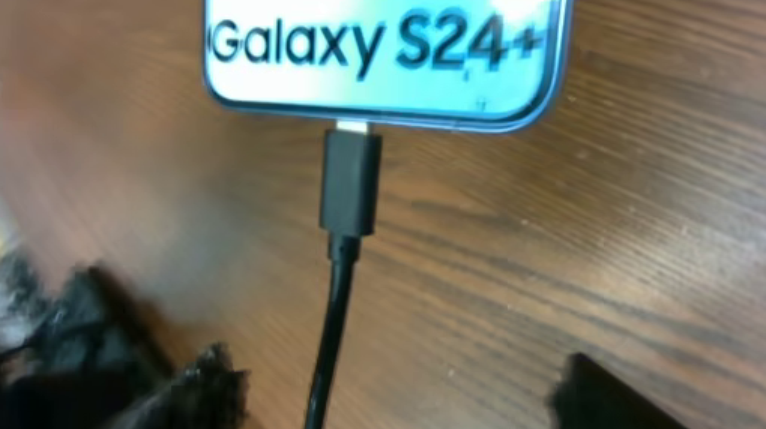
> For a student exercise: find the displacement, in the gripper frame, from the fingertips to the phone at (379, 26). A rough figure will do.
Travel 0.00 m left, 0.06 m up and 0.01 m forward.
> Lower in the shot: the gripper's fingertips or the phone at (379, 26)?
The gripper's fingertips are lower in the shot.
